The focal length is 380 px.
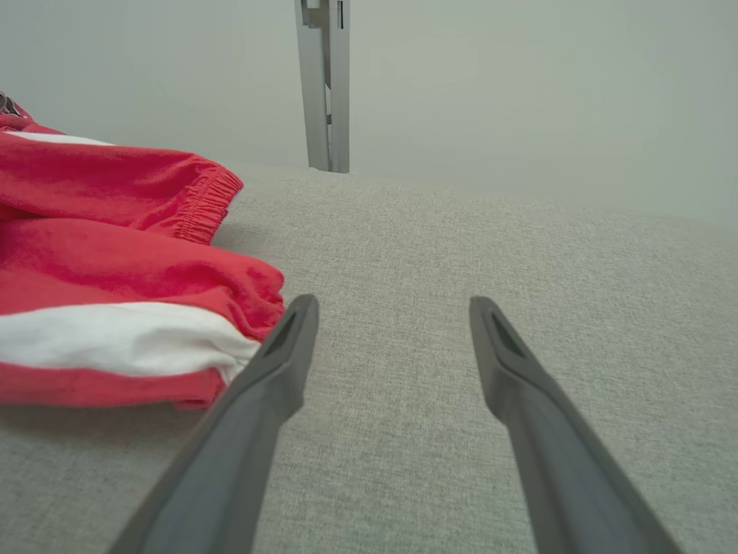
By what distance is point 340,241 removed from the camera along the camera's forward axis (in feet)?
0.901

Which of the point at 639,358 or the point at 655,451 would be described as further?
the point at 639,358

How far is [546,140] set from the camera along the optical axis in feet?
1.994

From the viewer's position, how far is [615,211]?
0.365m

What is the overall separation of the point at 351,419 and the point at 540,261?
0.593 ft

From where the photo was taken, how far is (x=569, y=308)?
0.231 m

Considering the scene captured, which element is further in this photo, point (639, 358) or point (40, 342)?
point (639, 358)

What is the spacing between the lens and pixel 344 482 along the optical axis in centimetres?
15.1

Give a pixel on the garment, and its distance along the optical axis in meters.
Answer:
(80, 261), 0.185 meters

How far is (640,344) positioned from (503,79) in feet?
1.622

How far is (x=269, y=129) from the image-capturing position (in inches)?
26.63

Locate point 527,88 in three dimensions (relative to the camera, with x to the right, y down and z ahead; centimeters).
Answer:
(24.4, -29.0, 56.6)

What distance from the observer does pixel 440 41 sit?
550 mm

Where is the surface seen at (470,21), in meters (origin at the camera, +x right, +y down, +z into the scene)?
(0.145, -0.367, 0.528)

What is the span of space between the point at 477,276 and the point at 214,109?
620mm

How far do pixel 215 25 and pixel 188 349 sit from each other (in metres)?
0.637

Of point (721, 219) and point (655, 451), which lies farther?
point (721, 219)

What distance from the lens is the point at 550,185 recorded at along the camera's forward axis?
651 mm
